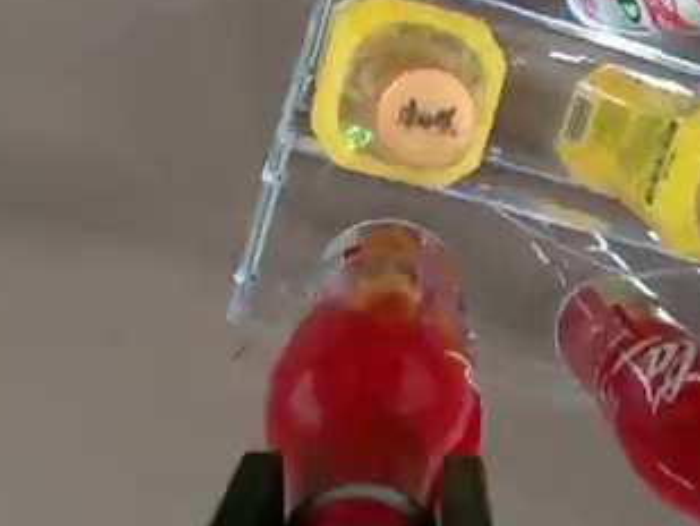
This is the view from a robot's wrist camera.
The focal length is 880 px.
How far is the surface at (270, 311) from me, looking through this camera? It's roughly 23.2 in from the lens.
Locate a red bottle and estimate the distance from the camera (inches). (365, 452), 6.4 in
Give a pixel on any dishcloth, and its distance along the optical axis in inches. I can't find the dishcloth in this picture.
